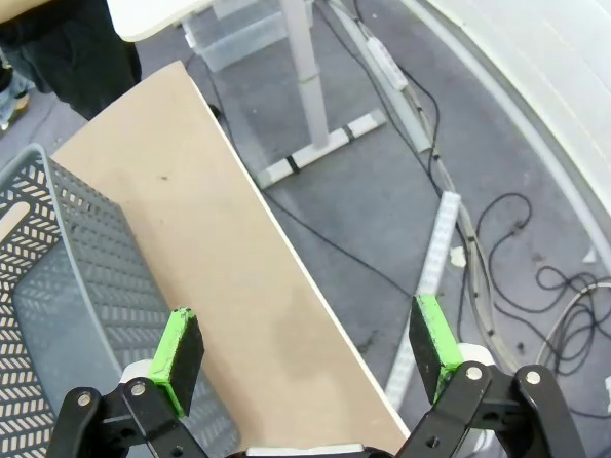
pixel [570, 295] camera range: 3 ft
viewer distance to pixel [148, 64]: 5 ft
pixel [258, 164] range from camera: 4 ft
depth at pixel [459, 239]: 4 ft
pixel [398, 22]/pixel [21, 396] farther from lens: pixel [398, 22]
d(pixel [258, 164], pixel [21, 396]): 4 ft
